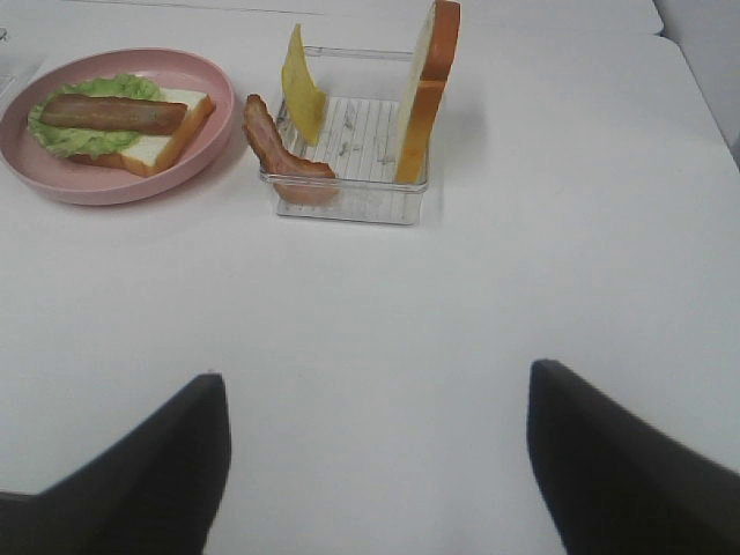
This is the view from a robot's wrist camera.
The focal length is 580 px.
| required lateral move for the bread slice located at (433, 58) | right |
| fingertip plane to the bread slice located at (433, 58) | 13.1 in |
